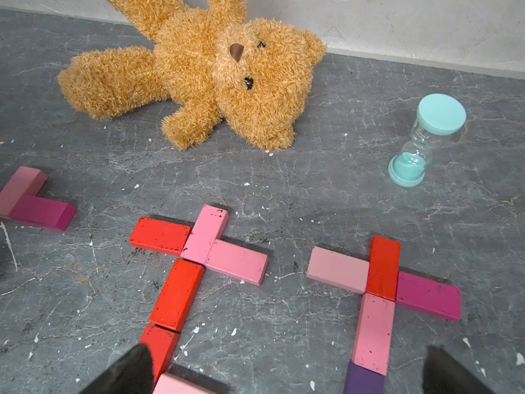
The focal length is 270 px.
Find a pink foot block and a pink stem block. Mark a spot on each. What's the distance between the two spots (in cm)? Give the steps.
Pink foot block: pixel (339, 270), depth ≈ 27.8 cm
Pink stem block: pixel (236, 261), depth ≈ 28.3 cm
Difference in the image plane ≈ 10.6 cm
Depth difference = 28.3 − 27.8 = 0.5 cm
Straight-line distance = √(difference in the image plane² + depth difference²) = √(10.6² + 0.5²) = 10.6 cm
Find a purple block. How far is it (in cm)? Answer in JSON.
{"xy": [364, 385], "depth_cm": 23.3}
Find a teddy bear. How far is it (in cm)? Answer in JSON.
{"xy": [234, 68], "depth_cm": 29.5}
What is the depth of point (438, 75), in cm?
42.7
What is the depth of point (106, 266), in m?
0.30
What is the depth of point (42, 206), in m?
0.31
